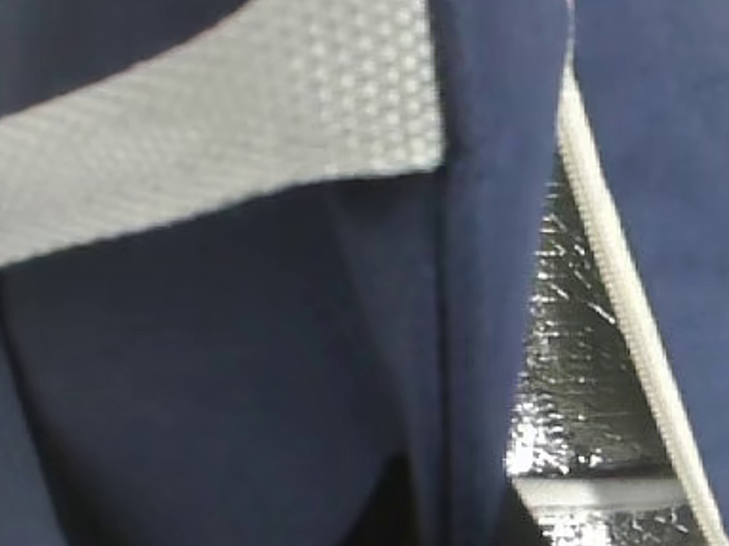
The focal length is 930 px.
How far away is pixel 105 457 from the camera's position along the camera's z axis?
0.14 m

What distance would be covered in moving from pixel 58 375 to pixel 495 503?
7.1 centimetres

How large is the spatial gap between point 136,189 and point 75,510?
0.190 ft

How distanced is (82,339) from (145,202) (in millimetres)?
35

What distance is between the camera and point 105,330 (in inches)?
5.29

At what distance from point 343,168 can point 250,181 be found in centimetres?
1.1

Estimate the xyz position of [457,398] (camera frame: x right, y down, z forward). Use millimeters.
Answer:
(10, 13, 96)

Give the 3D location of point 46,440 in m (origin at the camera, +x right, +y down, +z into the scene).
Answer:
(-0.046, 0.025, 0.141)

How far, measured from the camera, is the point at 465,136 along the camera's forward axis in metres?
0.10

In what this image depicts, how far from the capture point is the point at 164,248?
128 mm

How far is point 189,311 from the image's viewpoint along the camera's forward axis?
0.13 meters

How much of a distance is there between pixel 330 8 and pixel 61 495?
3.37 inches

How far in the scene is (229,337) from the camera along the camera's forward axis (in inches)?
5.13

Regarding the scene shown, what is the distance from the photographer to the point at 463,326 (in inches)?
3.78

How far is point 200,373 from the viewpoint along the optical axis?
13.2cm

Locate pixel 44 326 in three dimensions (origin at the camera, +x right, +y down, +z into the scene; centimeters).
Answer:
(-4.5, 0.8, 13.7)

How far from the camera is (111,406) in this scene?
13.7 centimetres
